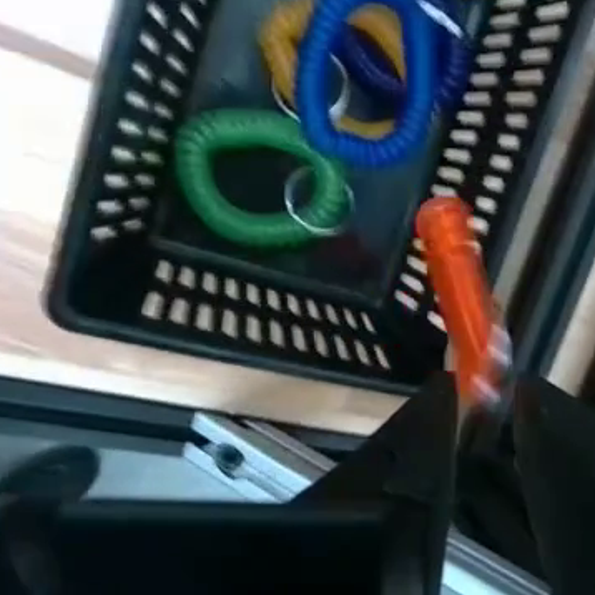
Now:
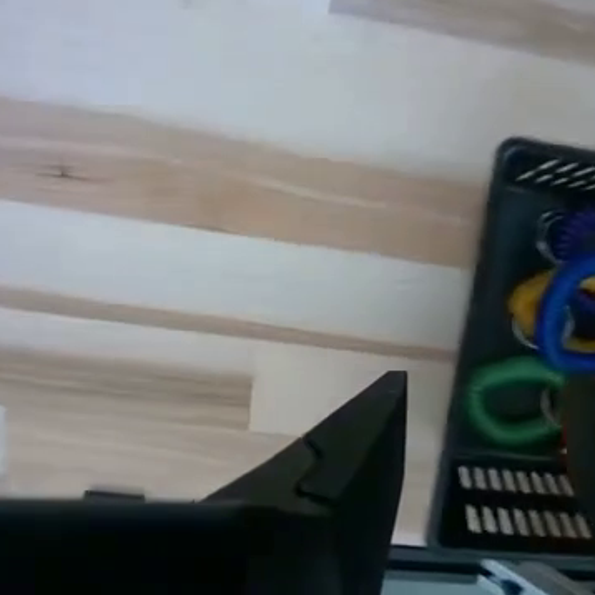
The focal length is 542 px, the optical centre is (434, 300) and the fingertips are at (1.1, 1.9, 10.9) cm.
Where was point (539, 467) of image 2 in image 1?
[280, 287]
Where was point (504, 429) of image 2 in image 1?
[236, 218]
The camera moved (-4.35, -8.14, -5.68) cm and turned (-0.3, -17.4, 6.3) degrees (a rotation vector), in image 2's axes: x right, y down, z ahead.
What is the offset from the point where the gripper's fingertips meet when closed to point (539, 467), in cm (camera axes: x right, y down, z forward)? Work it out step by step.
In image 1: (280, 287)
Lens distortion: small
Without the rotation = (280, 287) rotated by (0.3, 17.4, -6.3) degrees = (448, 292)
Shift in y = 292 - 467 = -175 px
Pixels from centre = 292 - 300 = -8 px
Depth = (focal length · move down - pixels from centre · move ahead) / shift = (542 · (-8.14) - (-8) · (-5.68)) / (-175) = (-4411.88 - 45.44) / (-175) = -4457.32 / (-175) = 25.5 cm
Right of the camera = (x - centre x) · depth / focal length = (539 - 434) · 25.5 / 542 = 4.9 cm
Down from the camera = (y - centre y) · depth / focal length = (467 - 300) · 25.5 / 542 = 7.9 cm
Offset = (right, down, depth) - fingertips = (4.9, 7.9, 25.5) - (1.1, 1.9, 10.9) = (3.8, 6.0, 14.6) cm
Between the fingers? no
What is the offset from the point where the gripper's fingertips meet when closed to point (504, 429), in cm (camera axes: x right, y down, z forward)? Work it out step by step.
In image 1: (236, 218)
Lens distortion: small
Without the rotation = (236, 218) rotated by (0.3, 17.4, -6.3) degrees = (401, 232)
Shift in y = 232 - 429 = -197 px
Pixels from centre = 232 - 300 = -68 px
Depth = (focal length · move down - pixels from centre · move ahead) / shift = (542 · (-8.14) - (-68) · (-5.68)) / (-197) = (-4411.88 - 386.24) / (-197) = -4798.12 / (-197) = 24.4 cm
Right of the camera = (x - centre x) · depth / focal length = (504 - 434) · 24.4 / 542 = 3.2 cm
Down from the camera = (y - centre y) · depth / focal length = (429 - 300) · 24.4 / 542 = 5.8 cm
Offset = (right, down, depth) - fingertips = (3.2, 5.8, 24.4) - (1.1, 1.9, 10.9) = (2.1, 3.9, 13.5) cm
Between the fingers? no
